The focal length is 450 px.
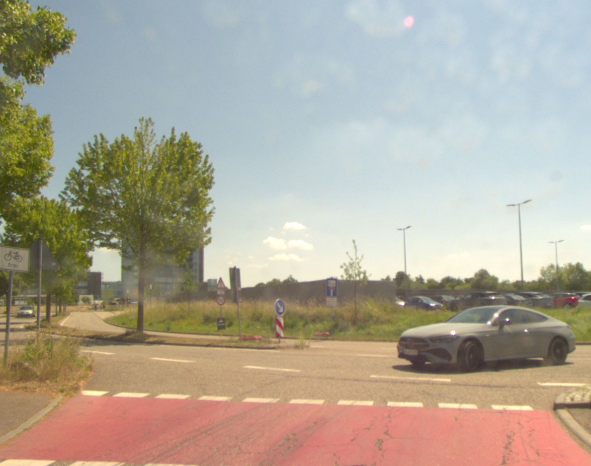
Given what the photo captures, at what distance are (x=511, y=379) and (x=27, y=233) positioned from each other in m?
29.1

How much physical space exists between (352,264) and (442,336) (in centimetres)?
1412

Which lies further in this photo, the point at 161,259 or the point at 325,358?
the point at 161,259

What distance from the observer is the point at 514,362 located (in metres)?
9.63

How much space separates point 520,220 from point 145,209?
35300mm

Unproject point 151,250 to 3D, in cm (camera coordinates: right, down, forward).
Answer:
(-587, 81, 1916)

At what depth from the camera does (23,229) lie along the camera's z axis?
1174 inches

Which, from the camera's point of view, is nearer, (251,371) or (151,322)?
(251,371)

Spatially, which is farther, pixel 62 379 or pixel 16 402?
pixel 62 379

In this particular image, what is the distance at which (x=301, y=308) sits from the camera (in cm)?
2656

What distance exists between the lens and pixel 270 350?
49.5 feet

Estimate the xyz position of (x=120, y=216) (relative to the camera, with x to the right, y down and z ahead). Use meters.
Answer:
(-7.86, -0.63, 21.26)

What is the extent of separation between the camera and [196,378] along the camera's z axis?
29.8 ft

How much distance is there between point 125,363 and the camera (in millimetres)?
11399

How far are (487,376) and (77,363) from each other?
9.22 metres

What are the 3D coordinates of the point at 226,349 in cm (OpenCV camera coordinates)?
(-244, 418, 1592)

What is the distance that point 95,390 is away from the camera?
816 cm

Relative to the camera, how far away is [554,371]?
9.55m

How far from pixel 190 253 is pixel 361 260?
9358 mm

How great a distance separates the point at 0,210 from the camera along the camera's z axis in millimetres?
12137

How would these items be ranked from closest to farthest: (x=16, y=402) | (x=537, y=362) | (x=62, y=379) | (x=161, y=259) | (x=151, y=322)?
1. (x=16, y=402)
2. (x=62, y=379)
3. (x=537, y=362)
4. (x=161, y=259)
5. (x=151, y=322)

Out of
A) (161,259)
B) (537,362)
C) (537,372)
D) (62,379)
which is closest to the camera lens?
(62,379)

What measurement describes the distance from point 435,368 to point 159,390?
20.5ft
